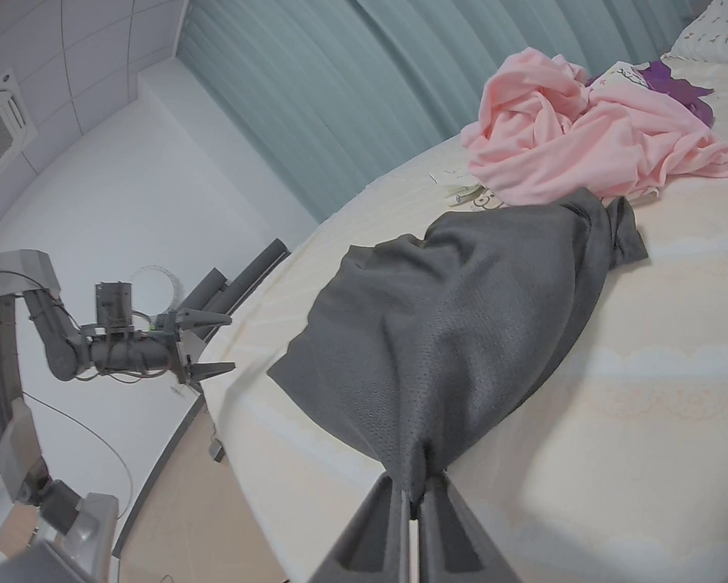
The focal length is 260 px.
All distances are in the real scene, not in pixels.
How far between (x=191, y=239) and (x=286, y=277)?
2116 millimetres

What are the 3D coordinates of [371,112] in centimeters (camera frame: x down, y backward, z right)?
(-120.6, -164.7, 1.8)

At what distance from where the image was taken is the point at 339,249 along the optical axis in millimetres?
635

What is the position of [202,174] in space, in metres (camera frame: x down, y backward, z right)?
(-1.169, -2.385, -1.594)

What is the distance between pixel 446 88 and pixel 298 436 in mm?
1736

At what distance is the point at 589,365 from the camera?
0.087m

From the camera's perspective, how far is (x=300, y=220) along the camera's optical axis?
9.225 feet

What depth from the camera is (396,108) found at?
1.535 m

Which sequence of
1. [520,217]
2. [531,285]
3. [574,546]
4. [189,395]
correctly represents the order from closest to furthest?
[574,546] → [531,285] → [520,217] → [189,395]

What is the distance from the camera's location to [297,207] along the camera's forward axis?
2795mm

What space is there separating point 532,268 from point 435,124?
173.2cm

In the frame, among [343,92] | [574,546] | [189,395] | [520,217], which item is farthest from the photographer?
[189,395]

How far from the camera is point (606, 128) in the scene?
0.429 feet

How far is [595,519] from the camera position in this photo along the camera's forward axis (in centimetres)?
4.5

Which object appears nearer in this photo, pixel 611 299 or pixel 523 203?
pixel 611 299

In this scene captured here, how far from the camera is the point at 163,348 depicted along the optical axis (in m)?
0.321

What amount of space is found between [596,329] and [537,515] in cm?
8.8

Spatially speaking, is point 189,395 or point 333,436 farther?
point 189,395

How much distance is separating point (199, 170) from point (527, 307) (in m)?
3.086

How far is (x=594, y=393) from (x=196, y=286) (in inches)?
107.23

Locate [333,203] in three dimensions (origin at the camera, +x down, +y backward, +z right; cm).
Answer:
(-84.8, -257.8, -30.2)

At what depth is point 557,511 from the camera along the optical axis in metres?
0.056
